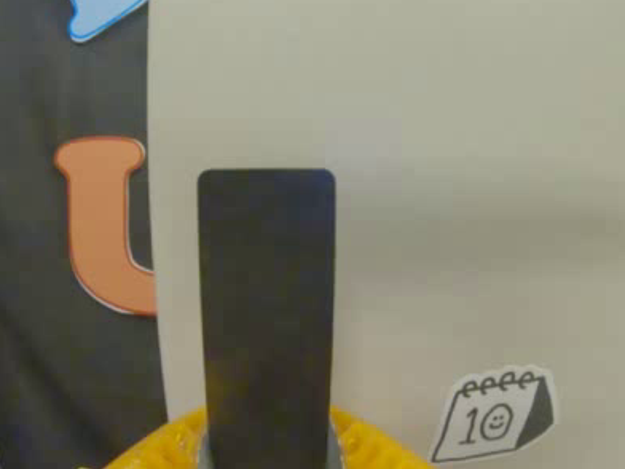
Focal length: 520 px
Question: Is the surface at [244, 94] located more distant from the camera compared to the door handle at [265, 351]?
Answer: yes

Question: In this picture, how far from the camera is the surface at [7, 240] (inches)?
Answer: Roughly 31.7 inches.

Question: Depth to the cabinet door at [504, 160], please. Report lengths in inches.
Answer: 5.8 inches, roughly.

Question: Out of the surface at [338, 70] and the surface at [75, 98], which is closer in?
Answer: That's the surface at [338, 70].

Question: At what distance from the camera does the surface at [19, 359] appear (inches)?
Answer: Roughly 33.3 inches.

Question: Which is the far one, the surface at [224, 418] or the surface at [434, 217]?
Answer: the surface at [434, 217]

